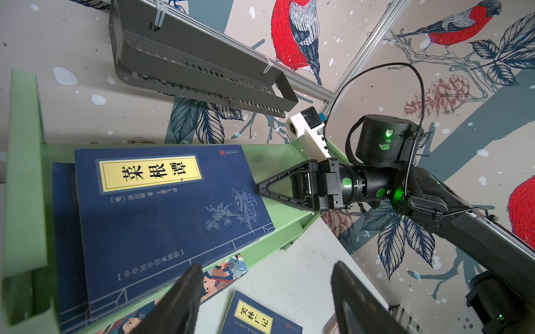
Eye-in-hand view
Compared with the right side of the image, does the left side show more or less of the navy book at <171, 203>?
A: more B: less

A

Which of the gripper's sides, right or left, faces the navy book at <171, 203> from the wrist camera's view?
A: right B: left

B

